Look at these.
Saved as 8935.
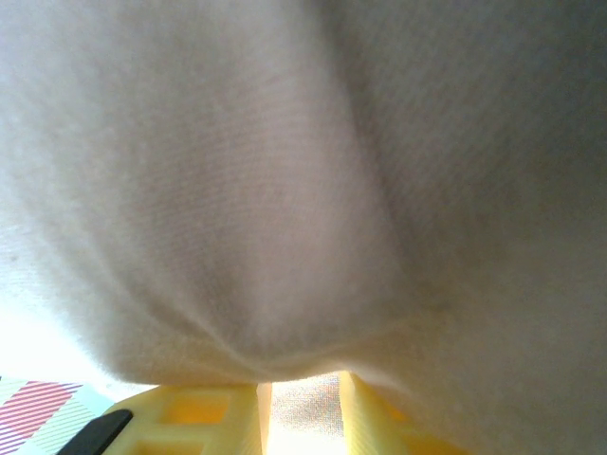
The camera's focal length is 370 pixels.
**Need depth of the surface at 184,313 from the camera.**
6.7cm.

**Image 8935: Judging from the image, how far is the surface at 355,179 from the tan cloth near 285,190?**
1.1cm.

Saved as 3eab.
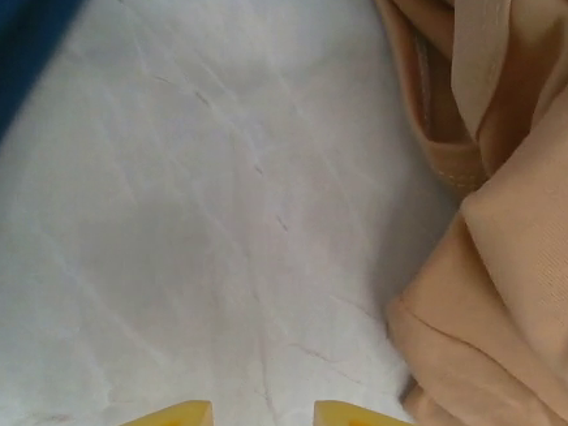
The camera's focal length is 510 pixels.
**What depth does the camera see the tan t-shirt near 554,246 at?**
10.2cm.

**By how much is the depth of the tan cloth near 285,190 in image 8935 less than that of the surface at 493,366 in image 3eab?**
7.5cm.

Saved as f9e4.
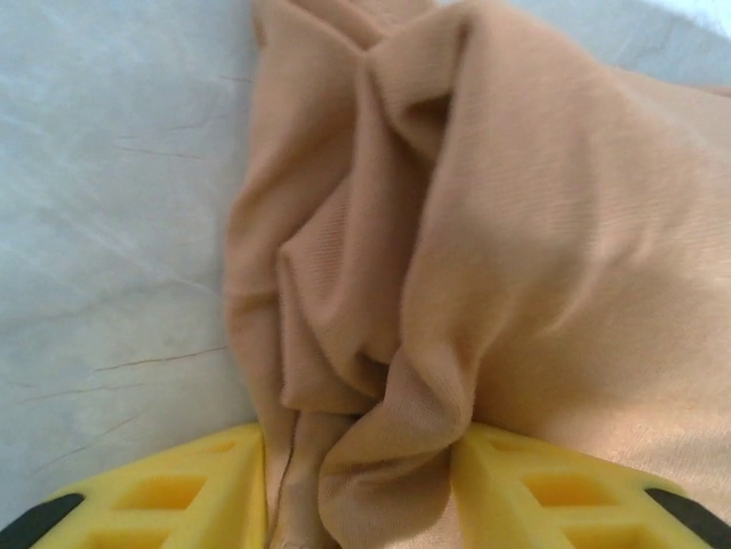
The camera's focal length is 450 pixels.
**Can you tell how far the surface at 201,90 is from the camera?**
7.1cm.

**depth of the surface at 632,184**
6.5cm.

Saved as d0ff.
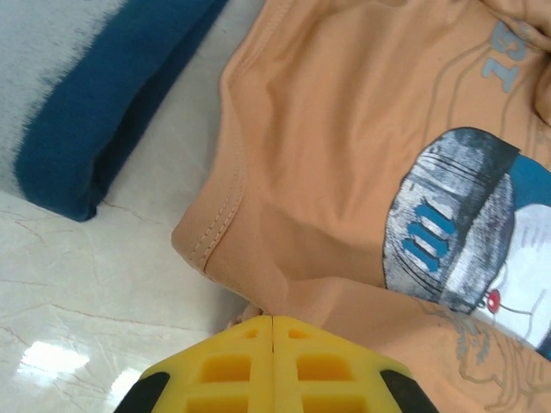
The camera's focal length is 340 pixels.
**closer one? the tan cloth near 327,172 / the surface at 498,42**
The tan cloth near 327,172.

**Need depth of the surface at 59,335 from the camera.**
15.6cm.

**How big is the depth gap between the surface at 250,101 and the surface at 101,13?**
4.8cm.

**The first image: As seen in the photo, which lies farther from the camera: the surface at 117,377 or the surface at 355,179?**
The surface at 117,377.

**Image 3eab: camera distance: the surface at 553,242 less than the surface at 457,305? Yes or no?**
Yes.

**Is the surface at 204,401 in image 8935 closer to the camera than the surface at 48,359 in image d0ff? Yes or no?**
Yes.

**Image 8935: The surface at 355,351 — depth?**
6.8cm.

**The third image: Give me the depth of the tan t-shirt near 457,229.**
6.3cm.

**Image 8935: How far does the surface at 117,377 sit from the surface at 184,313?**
2.6cm.

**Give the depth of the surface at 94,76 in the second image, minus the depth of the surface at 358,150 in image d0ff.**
-6.2cm.

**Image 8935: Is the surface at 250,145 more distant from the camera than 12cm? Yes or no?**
No.

